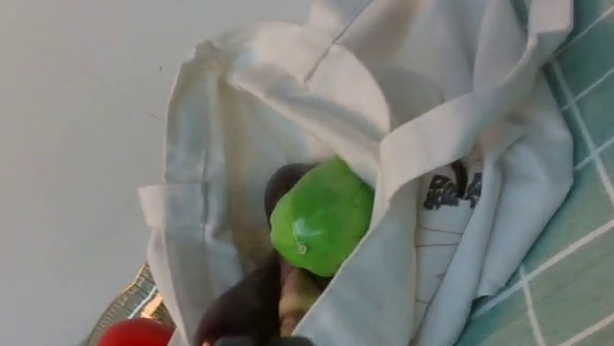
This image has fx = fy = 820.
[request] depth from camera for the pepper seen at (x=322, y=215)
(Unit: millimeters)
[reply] Approximately 380mm.
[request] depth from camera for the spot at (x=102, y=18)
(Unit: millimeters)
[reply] Approximately 534mm.
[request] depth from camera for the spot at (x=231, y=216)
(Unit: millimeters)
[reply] Approximately 462mm.
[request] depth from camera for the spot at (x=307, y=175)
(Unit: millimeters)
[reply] Approximately 405mm.
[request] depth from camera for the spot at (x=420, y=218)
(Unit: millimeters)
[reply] Approximately 336mm.
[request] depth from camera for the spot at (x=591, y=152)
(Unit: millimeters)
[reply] Approximately 361mm.
